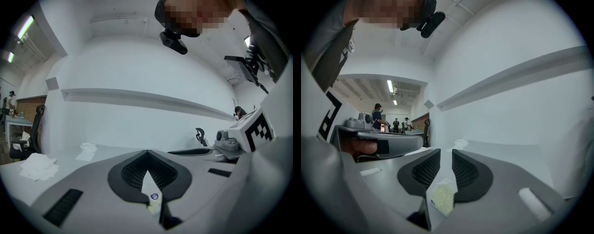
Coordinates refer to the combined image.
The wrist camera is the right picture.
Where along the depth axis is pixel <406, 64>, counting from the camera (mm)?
approx. 1402 mm
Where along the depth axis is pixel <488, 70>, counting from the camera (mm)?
approx. 616 mm
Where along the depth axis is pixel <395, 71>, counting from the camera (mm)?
approx. 1237 mm
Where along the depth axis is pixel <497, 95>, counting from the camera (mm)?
approx. 691 mm
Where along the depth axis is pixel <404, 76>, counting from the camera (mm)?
approx. 1368 mm
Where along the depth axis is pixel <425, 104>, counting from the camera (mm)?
approx. 1860 mm
